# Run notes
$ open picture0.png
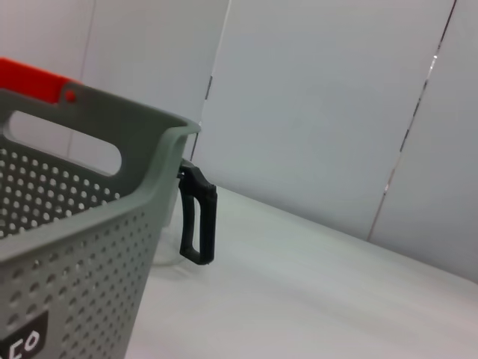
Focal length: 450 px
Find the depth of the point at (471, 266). 827 mm
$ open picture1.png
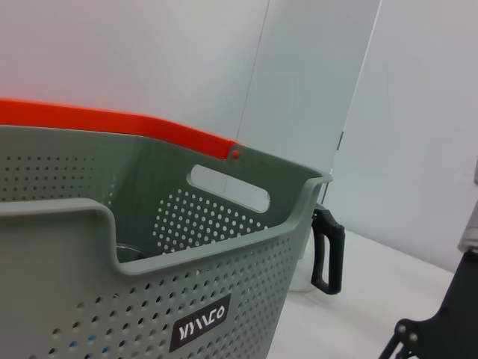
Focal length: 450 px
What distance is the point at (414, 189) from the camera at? 942 mm
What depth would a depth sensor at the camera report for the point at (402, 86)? 947 mm
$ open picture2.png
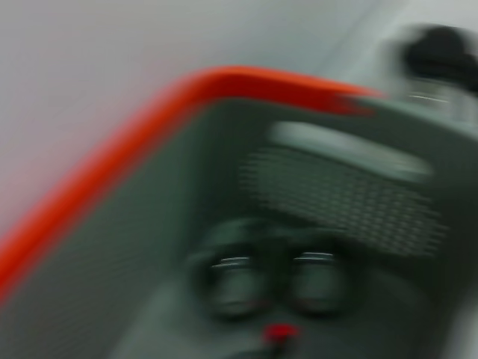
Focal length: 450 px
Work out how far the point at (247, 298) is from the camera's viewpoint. 421 mm
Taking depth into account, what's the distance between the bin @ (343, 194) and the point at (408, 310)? 120 mm
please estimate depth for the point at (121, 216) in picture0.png 230 mm
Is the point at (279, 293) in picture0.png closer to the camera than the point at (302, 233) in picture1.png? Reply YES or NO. NO
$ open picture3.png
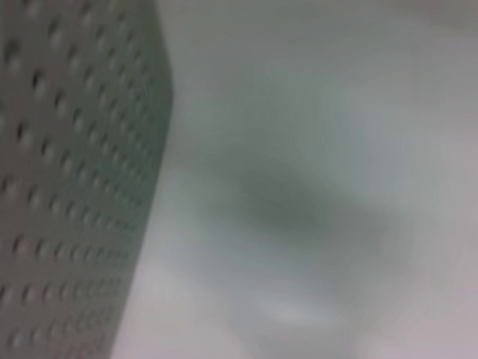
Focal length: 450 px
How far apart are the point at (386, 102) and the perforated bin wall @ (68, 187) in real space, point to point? 164 mm
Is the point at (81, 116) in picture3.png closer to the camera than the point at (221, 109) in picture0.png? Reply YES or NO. YES
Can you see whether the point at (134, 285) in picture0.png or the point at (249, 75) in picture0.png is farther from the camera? The point at (249, 75) in picture0.png
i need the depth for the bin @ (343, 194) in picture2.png 399 mm
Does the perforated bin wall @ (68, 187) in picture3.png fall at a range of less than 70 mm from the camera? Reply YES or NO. NO
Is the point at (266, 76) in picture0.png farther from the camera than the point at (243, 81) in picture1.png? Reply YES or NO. YES
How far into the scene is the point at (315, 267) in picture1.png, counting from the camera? 623 mm
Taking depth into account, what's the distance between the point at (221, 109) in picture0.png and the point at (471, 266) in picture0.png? 554 mm
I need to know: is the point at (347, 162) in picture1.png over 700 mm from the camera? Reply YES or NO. YES
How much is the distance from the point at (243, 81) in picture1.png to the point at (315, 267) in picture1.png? 292 mm
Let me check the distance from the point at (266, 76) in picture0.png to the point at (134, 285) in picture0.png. 662 mm
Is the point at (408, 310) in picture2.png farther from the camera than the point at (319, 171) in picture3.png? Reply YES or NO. YES
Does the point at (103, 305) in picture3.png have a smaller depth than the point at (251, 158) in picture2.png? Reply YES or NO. YES
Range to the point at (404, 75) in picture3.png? 223 mm
